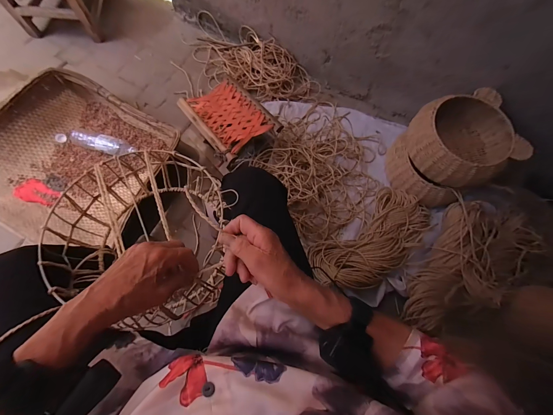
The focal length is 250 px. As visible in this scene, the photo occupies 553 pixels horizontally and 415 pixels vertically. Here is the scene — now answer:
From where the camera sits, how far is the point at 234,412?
0.240 m

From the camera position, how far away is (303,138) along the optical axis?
3.385 ft

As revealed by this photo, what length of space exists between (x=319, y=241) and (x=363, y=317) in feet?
1.911

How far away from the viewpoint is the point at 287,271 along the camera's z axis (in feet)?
0.973

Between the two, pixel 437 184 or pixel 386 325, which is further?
pixel 437 184

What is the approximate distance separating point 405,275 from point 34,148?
1.385 m

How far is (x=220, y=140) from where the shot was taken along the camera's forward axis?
79.6cm

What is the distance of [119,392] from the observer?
32.3 cm

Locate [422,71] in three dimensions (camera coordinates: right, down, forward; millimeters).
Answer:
(537, -501, 929)

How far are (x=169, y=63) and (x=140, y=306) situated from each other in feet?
3.841

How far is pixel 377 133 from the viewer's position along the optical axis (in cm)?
111.3

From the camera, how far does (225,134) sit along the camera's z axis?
0.807 meters

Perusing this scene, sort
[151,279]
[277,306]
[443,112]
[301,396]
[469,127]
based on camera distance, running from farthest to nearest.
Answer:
1. [469,127]
2. [443,112]
3. [277,306]
4. [151,279]
5. [301,396]

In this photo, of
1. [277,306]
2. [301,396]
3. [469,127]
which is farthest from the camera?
[469,127]

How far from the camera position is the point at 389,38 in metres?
0.874

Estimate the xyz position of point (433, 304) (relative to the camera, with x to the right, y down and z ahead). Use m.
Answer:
(0.507, 0.311, 0.812)

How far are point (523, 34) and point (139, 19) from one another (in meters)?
1.482

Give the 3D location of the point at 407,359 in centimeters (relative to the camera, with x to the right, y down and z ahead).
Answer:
(15.2, 17.5, 29.2)

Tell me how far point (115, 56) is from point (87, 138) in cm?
47.9

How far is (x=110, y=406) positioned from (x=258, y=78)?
1144mm

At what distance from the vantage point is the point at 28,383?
0.215 metres

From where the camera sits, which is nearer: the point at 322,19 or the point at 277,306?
the point at 277,306

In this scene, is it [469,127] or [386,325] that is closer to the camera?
[386,325]
